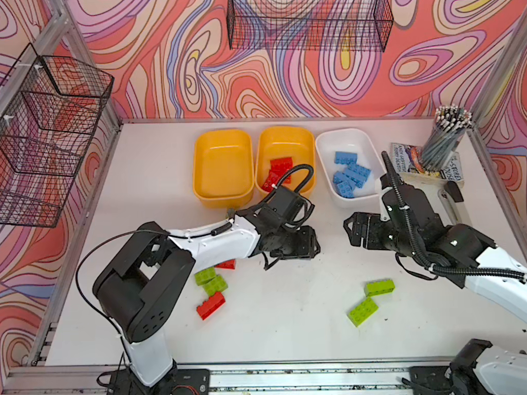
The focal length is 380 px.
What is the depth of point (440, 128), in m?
0.98
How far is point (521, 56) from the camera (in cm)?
106.7
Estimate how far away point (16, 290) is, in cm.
80.0
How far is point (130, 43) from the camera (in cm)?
107.1
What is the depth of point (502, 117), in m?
1.15
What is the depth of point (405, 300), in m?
0.87
